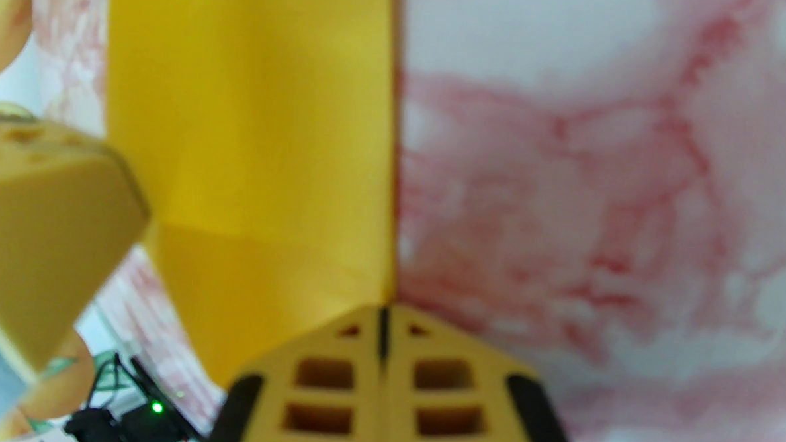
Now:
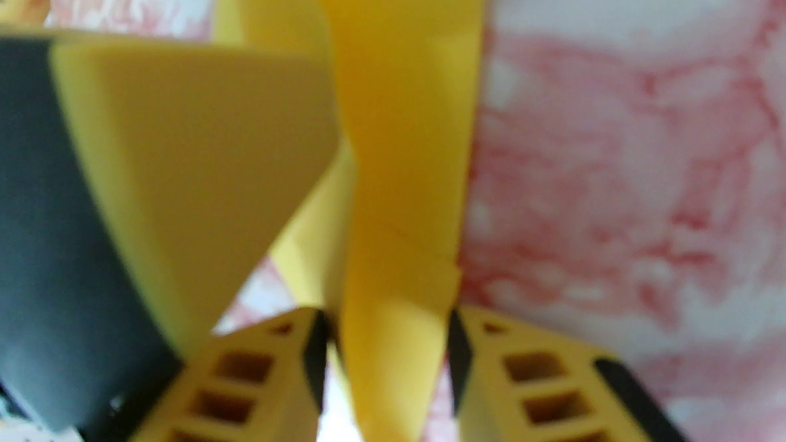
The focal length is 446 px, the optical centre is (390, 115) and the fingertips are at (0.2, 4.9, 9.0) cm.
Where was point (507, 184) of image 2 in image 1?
[425, 222]
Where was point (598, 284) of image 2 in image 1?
[521, 319]
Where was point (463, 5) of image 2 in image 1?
[372, 47]
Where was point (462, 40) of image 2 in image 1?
[372, 81]
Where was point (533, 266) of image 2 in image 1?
[458, 299]
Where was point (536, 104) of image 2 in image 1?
[446, 146]
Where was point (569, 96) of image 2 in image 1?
[478, 138]
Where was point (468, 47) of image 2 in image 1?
[379, 89]
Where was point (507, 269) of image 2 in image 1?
[434, 300]
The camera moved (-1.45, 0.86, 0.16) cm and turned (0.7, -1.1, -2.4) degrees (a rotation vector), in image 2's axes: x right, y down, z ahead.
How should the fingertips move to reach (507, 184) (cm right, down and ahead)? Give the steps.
In image 1: (425, 222)
Lens distortion: small
Without the rotation = (425, 222) rotated by (-0.7, 1.1, 2.4) degrees = (429, 230)
Disparity in x = 429 - 507 = -78 px
Pixels from centre = 429 - 390 = 39 px
Depth = (focal length * move right - pixels from centre * move ahead) / disparity = (446 * (-1.45) - 39 * 0.16) / (-78) = (-646.7 - 6.24) / (-78) = -652.94 / (-78) = 8.4 cm
Right of the camera = (x - centre x) * depth / focal length = (507 - 390) * 8.4 / 446 = 2.2 cm
Down from the camera = (y - centre y) * depth / focal length = (184 - 115) * 8.4 / 446 = 1.3 cm
From the fingertips = (right, down, depth) - fingertips = (2.2, 1.3, 8.4) - (0.2, 4.9, 9.0) = (2.0, -3.6, -0.6) cm
Between the fingers? no
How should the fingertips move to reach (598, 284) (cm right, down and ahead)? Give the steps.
In image 1: (521, 319)
Lens distortion: too large to triangulate
Depth: about 7.1 cm
Right of the camera: about 3.9 cm
Down from the camera: about 3.1 cm
From the fingertips = (right, down, depth) - fingertips = (3.9, 3.1, 7.1) - (0.2, 4.9, 9.0) = (3.7, -1.8, -1.9) cm
Between the fingers? no
